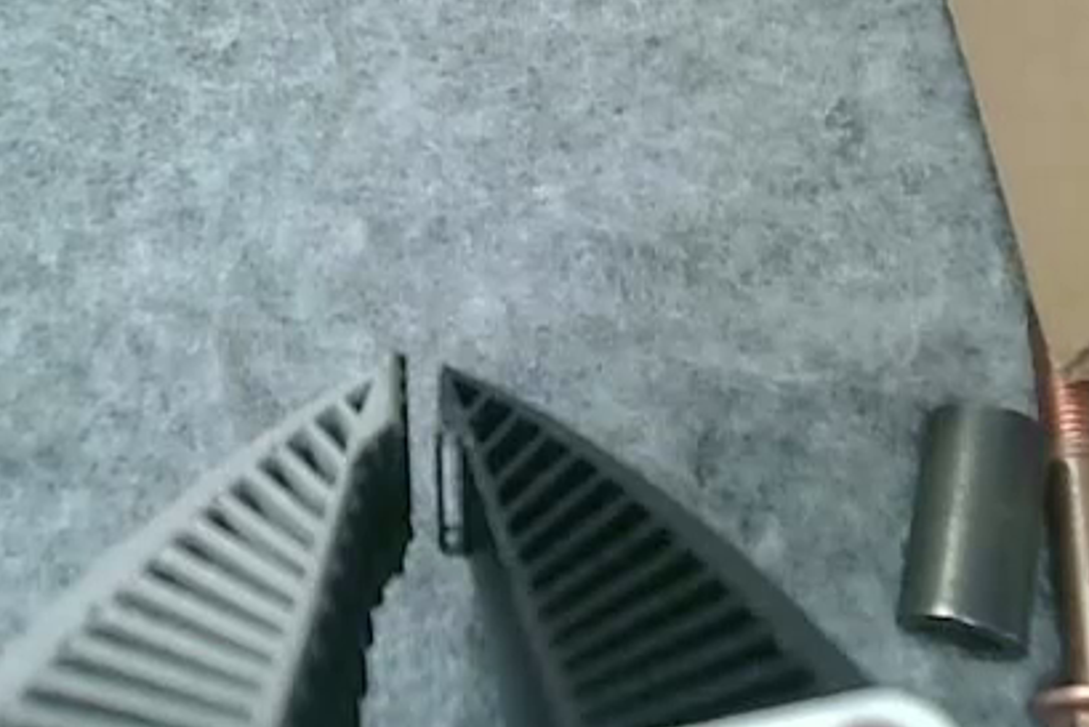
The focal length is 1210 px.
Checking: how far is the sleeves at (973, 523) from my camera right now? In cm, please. 16.1 cm
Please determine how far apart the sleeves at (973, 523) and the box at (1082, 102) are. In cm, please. 6.2 cm
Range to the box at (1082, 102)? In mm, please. 175 mm
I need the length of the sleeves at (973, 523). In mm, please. 32 mm
